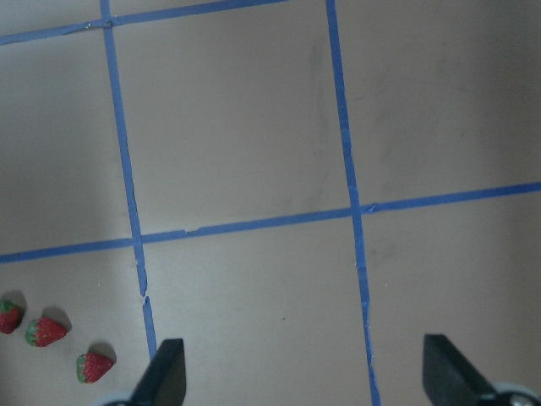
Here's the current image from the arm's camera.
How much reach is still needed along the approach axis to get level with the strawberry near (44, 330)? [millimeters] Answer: 249
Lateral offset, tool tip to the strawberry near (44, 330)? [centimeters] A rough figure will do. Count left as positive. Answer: 26
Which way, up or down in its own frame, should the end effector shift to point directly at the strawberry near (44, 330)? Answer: down
